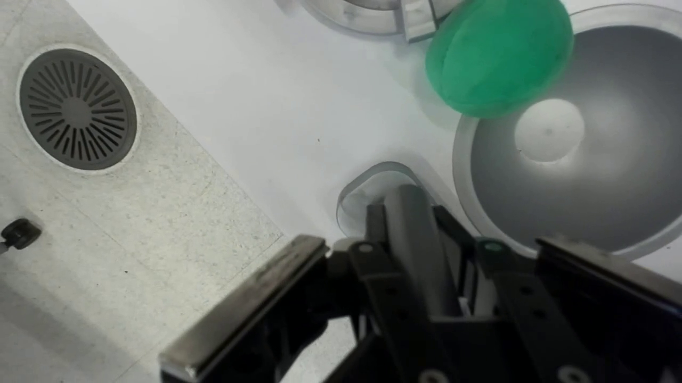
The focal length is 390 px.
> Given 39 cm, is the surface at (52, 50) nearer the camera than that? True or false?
false
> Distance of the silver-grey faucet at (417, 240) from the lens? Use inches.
5.4 in
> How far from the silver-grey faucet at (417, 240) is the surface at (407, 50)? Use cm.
14.7 cm
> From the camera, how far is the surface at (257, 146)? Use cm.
27.0 cm
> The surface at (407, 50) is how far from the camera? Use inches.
9.5 in
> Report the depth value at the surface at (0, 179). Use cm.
92.0 cm
